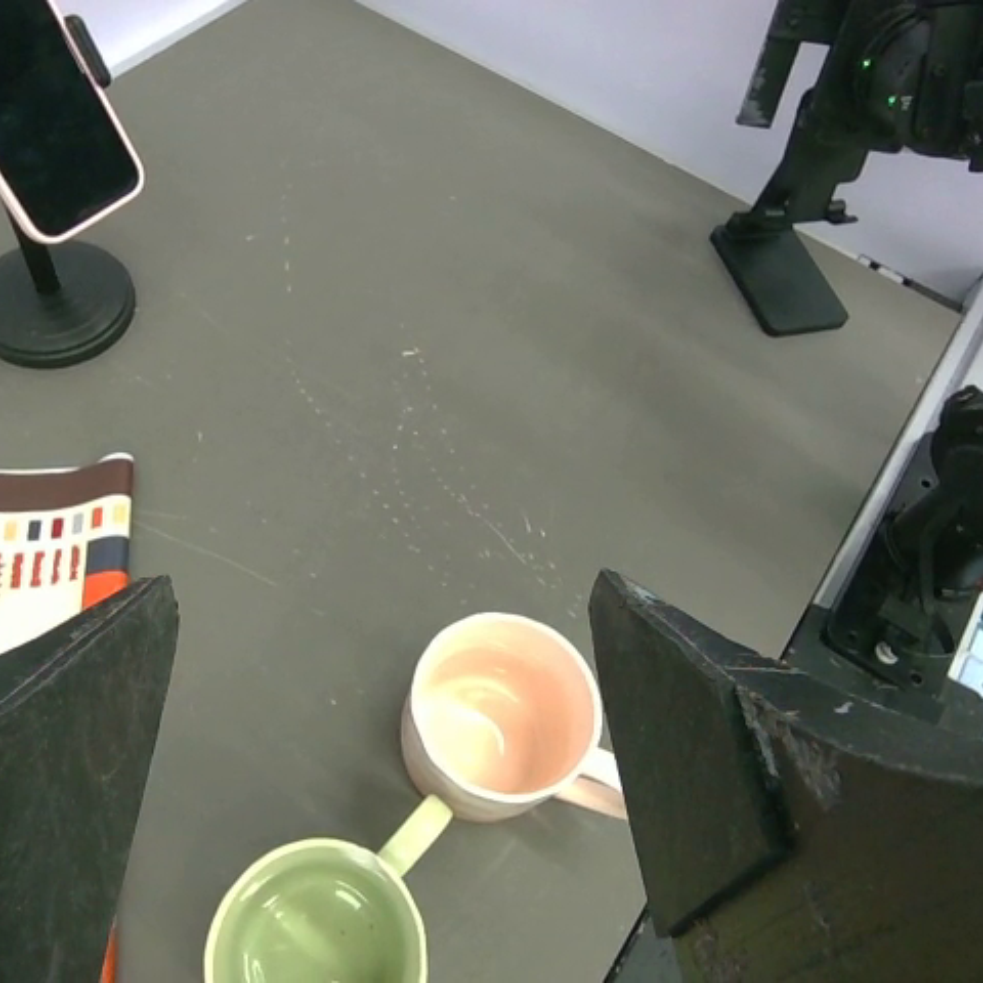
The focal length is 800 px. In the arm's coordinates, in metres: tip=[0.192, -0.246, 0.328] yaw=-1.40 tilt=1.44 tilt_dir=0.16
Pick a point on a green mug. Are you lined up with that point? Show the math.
Green mug: at (320, 910)
Going straight down, the gripper lands at: (350, 852)
Gap right in the picture ≈ -0.015 m
Gap up in the picture ≈ -0.028 m
Picture right, in the arm's axes = (cos(yaw), sin(yaw)) = (cos(-1.40), sin(-1.40)) = (0.170, -0.985)
Picture up, in the arm's axes = (-sin(yaw), cos(yaw)) = (0.985, 0.170)
Move = gap right × picture right + gap up × picture up = -0.015 × (0.170, -0.985) + (-0.028) × (0.985, 0.170) = (-0.030, 0.010) m
Goal = tip + move = (0.192, -0.246) + (-0.030, 0.010) = (0.162, -0.236) m
Distance to move = √((-0.030)² + 0.010²) = 0.032 m
Lined up (within 0.02 m)? 0.032 ≥ 0.02, so no
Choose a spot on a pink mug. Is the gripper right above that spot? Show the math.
Pink mug: at (502, 707)
Going straight down, the gripper lands at: (350, 852)
Gap right in the picture ≈ 0.082 m
Gap up in the picture ≈ 0.074 m
Picture right, in the arm's axes = (cos(yaw), sin(yaw)) = (cos(-1.40), sin(-1.40)) = (0.170, -0.985)
Picture up, in the arm's axes = (-sin(yaw), cos(yaw)) = (0.985, 0.170)
Move = gap right × picture right + gap up × picture up = 0.082 × (0.170, -0.985) + 0.074 × (0.985, 0.170) = (0.087, -0.068) m
Goal = tip + move = (0.192, -0.246) + (0.087, -0.068) = (0.279, -0.314) m
Distance to move = √(0.087² + (-0.068)²) = 0.110 m
Lined up (within 0.02 m)? 0.110 ≥ 0.02, so no
